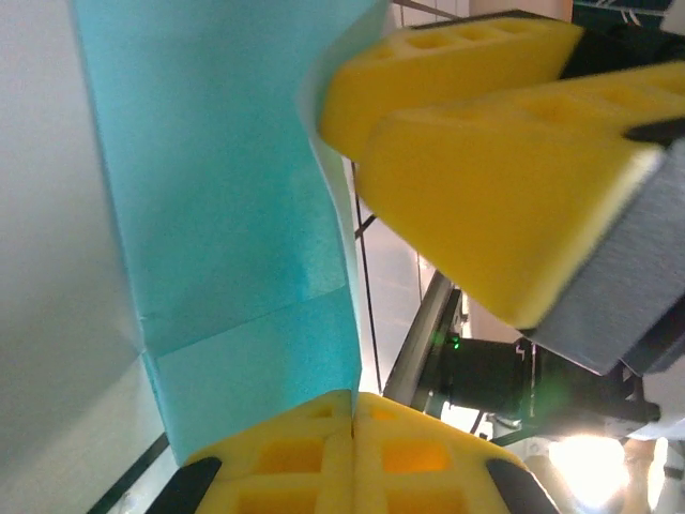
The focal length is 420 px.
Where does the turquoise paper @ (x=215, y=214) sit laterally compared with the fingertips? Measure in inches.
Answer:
Left 1.2 inches
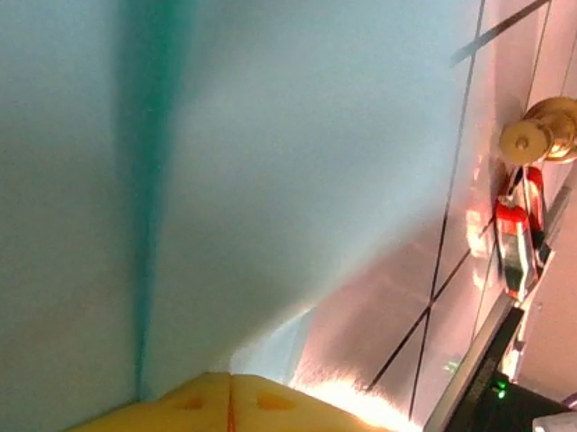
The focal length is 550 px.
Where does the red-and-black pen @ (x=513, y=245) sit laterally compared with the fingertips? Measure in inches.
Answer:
Right 5.8 inches
